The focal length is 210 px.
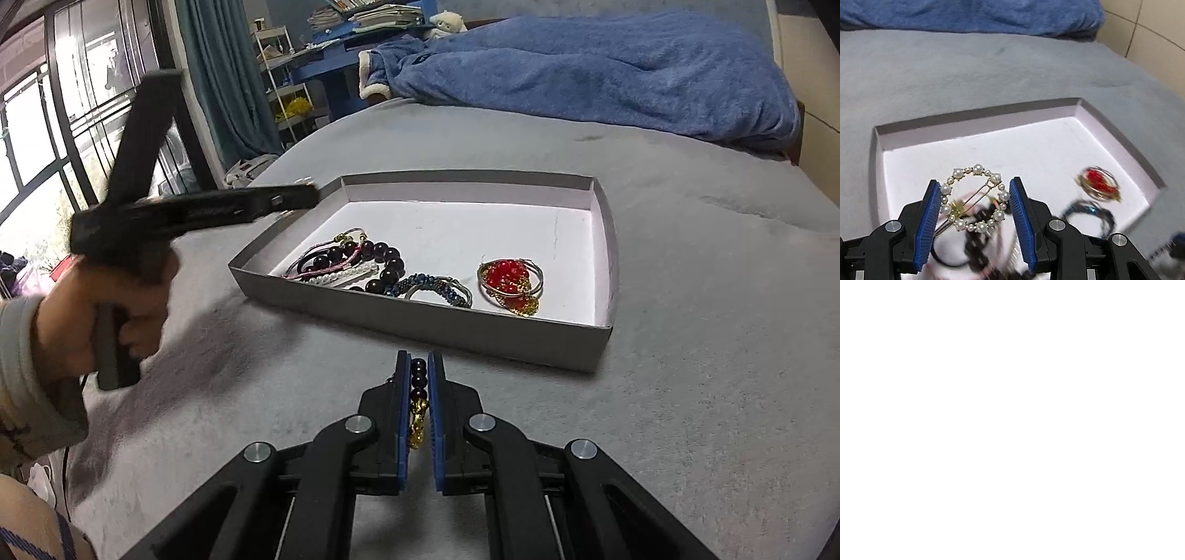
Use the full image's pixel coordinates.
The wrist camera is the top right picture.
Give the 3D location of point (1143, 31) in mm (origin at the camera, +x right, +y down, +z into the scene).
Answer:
(952, -722, 1156)

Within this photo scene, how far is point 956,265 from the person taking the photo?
0.14 metres

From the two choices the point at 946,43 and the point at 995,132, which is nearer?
the point at 995,132

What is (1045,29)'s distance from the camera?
81.3 centimetres

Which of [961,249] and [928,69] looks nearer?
[961,249]

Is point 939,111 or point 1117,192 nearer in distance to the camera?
point 1117,192

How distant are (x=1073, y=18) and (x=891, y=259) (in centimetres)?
98.1

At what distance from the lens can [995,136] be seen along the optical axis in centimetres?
26.6

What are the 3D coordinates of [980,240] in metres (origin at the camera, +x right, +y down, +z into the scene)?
(-0.024, 0.084, 0.165)

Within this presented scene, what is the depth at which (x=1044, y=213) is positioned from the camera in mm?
93

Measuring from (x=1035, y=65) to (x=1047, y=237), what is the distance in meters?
0.48

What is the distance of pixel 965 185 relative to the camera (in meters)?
0.20

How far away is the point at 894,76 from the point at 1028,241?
15.18 inches

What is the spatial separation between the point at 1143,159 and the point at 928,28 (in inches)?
30.42

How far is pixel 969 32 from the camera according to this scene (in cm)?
73.9

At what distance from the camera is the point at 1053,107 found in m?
0.30

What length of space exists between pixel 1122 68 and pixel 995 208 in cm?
73.7

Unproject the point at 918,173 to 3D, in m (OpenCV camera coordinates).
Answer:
(-0.093, 0.035, 0.200)

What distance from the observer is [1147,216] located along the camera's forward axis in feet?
0.71

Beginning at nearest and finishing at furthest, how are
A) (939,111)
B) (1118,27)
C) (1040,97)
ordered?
(939,111) → (1040,97) → (1118,27)

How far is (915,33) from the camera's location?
0.60 metres

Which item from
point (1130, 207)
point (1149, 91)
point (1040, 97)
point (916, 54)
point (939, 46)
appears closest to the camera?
point (1130, 207)

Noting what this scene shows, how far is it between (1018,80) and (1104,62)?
18.07 inches
